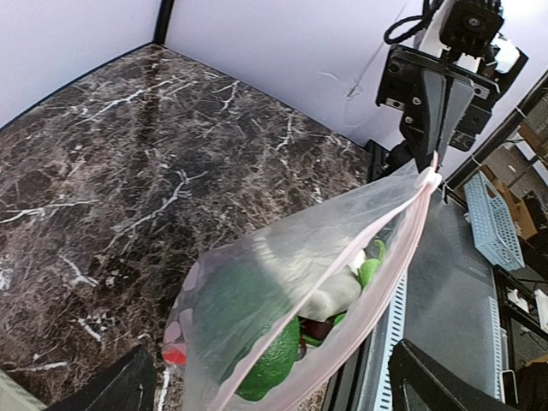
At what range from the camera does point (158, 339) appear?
32.0cm

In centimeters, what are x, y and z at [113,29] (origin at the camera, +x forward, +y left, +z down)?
(57.3, 38.3, -44.3)

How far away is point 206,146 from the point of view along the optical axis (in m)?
0.549

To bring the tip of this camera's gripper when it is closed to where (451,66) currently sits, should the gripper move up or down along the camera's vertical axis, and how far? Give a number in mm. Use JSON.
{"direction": "up", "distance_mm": 167}

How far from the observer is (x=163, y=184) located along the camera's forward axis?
46.1cm

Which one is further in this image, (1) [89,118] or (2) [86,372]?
(1) [89,118]

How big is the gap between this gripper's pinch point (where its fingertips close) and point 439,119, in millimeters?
182

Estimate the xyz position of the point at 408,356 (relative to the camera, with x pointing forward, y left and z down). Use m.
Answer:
(0.079, -0.046, 0.049)

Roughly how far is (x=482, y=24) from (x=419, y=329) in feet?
1.665

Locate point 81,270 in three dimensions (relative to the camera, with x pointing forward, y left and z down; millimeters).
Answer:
(329, 244, 84)

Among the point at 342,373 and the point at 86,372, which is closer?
the point at 86,372

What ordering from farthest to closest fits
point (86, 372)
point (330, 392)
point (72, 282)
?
point (330, 392) > point (72, 282) > point (86, 372)

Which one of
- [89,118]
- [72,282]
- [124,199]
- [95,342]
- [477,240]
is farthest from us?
[477,240]

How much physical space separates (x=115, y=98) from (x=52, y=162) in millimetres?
211

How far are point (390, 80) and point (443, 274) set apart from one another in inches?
21.56

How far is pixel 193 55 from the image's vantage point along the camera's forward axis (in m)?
0.803

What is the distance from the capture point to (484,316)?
554 millimetres

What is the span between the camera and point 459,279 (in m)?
0.596

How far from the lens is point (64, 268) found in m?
0.320

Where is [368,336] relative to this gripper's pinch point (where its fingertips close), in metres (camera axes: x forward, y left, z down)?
(0.332, -0.162, 0.156)

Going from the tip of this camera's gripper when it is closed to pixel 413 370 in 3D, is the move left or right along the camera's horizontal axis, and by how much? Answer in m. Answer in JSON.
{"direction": "right", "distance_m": 0.043}

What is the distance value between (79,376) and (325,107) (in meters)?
0.817

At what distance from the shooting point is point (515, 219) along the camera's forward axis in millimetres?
2359

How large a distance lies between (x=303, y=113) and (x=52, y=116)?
2.145ft

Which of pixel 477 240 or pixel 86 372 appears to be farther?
pixel 477 240

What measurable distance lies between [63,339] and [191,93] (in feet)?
1.853

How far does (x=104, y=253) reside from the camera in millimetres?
355
